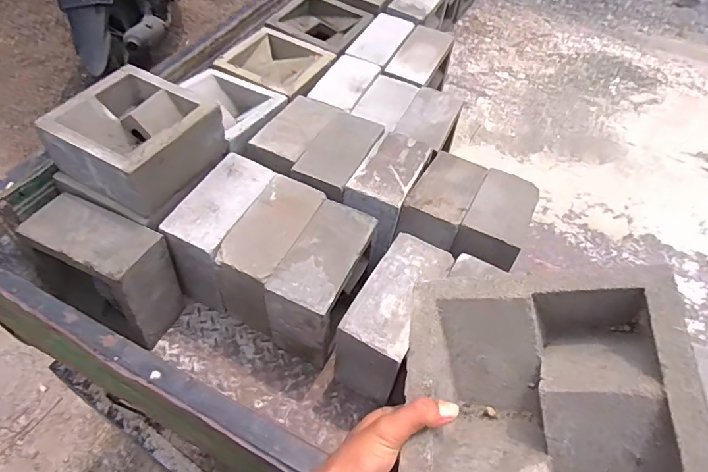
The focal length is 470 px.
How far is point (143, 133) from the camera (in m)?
0.73
